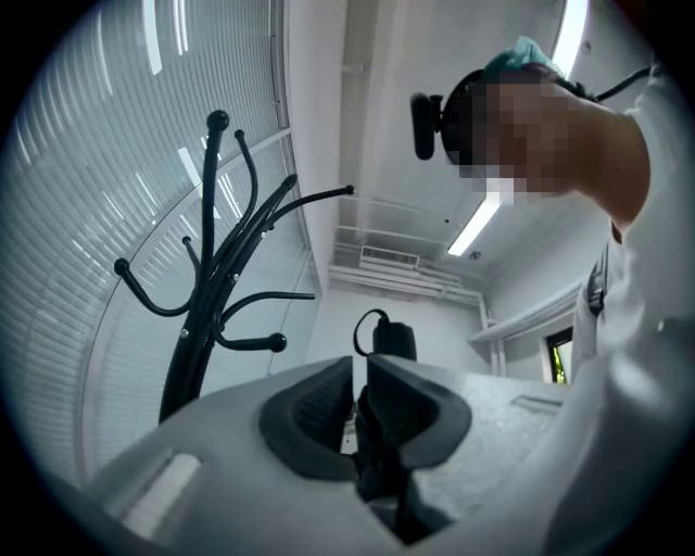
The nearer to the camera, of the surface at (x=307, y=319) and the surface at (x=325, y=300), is the surface at (x=307, y=319).
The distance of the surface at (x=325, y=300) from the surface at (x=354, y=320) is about 0.70 meters.
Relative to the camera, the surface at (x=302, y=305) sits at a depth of 2.07 meters.
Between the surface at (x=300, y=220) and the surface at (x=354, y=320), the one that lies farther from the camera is the surface at (x=354, y=320).
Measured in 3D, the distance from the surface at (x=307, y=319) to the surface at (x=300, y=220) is 1.45 meters.
